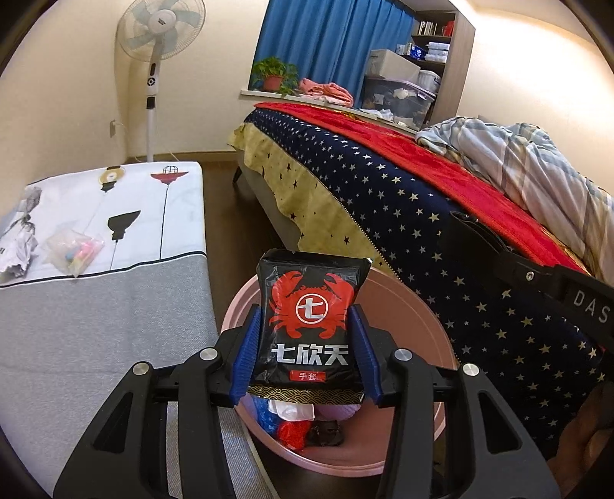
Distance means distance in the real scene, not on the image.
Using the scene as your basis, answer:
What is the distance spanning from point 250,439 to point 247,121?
1107 millimetres

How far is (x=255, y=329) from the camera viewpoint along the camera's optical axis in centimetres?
10.1

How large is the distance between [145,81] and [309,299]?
5.146 feet

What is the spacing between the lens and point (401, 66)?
171.4cm

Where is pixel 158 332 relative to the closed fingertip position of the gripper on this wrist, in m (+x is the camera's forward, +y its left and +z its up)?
(0.031, 0.125, -0.034)

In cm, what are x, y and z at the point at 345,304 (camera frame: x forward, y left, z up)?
(12.0, -2.0, -2.8)

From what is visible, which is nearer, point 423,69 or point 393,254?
point 393,254

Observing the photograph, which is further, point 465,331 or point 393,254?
point 393,254

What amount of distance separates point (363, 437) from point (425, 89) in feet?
8.980

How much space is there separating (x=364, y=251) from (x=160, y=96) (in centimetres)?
145.1

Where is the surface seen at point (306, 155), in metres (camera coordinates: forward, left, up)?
(0.480, 0.001, 0.204)

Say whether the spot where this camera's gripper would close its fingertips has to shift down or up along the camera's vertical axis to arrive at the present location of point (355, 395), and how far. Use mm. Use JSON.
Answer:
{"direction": "down", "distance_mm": 34}

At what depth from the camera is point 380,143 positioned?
1.257 feet

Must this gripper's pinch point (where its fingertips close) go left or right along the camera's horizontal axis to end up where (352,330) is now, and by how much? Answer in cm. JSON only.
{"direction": "right", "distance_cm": 2.1}

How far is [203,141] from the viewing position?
4.280 feet

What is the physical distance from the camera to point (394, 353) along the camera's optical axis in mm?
76

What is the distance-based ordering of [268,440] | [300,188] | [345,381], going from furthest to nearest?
[300,188], [268,440], [345,381]

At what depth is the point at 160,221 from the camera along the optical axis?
0.278 meters

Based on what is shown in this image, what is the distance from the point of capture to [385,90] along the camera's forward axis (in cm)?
184.1

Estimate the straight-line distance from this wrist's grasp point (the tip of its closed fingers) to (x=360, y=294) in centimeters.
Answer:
20.3

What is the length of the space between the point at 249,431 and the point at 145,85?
1.607 m

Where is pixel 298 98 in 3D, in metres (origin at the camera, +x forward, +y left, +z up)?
(1.389, 0.058, 1.048)

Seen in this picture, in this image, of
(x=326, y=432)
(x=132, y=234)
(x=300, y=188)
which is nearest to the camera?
(x=132, y=234)

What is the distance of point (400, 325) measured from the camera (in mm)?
291

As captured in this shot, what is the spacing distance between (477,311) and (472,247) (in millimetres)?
124

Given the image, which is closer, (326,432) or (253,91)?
(326,432)

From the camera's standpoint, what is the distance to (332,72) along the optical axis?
6.048ft
